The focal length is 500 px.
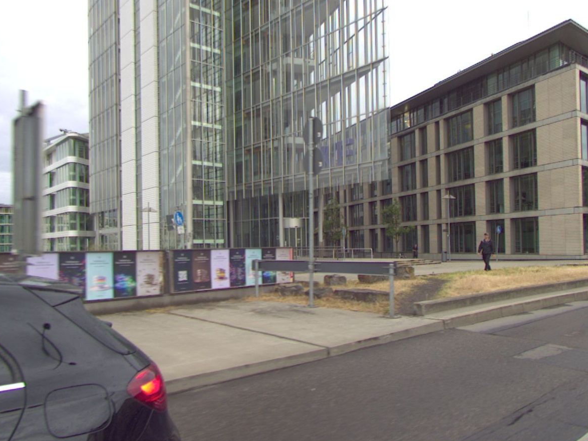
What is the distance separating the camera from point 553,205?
42.6 m

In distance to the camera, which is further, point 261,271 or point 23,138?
point 261,271

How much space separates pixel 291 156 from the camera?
49.3 metres

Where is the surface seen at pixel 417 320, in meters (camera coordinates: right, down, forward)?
(2.02, 1.60, 8.37)

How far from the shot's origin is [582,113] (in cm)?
4038

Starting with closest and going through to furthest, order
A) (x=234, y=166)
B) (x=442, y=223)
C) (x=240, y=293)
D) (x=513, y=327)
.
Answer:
(x=513, y=327) → (x=240, y=293) → (x=234, y=166) → (x=442, y=223)

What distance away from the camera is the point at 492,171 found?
49314mm

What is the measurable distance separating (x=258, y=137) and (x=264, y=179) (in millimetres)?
4468

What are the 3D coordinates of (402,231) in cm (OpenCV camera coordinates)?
(1170, 116, 5519)

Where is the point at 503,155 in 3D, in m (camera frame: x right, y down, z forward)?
(21.16, -6.26, 52.31)

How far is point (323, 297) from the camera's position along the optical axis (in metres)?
11.0

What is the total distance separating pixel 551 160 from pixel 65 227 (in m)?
65.7

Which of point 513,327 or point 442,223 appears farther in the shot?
point 442,223

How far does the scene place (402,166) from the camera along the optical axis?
63635 mm

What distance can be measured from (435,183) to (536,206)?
534 inches

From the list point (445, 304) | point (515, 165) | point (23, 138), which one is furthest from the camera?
point (515, 165)

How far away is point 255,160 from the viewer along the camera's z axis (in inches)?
1970

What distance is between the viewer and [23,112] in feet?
18.0

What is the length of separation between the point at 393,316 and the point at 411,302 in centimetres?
172

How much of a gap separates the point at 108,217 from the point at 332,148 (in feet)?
113

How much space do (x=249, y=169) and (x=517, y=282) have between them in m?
40.2

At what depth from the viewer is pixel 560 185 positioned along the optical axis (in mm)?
41925
